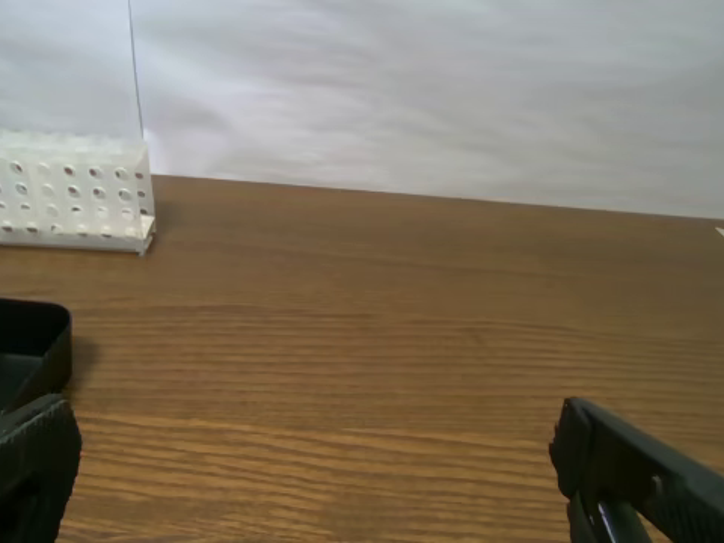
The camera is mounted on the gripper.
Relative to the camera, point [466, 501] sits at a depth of 27.9 centimeters.
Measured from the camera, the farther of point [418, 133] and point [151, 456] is point [418, 133].
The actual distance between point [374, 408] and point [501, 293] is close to 20.0 centimeters.
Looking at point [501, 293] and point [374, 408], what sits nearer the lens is point [374, 408].
